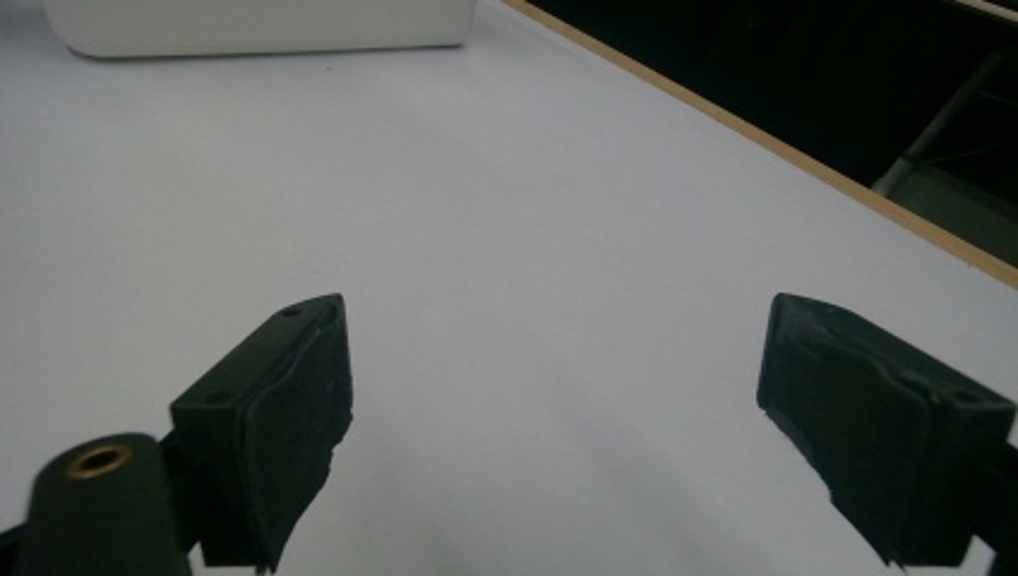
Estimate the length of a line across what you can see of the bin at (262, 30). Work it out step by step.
Real size ≈ 25.5 cm
Opposite edges: (54, 30), (469, 30)
Apparent size = 469 - 54 = 415 px
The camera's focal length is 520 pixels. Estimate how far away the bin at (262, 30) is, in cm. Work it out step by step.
Depth = focal length * real size / apparent size = 520 * 25.5 / 415 = 32.0 cm
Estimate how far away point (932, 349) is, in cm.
26.0
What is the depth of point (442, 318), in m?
0.203
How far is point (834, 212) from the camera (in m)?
0.353
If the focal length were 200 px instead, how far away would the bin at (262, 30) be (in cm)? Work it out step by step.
Depth = focal length * real size / apparent size = 200 * 25.5 / 415 = 12.3 cm
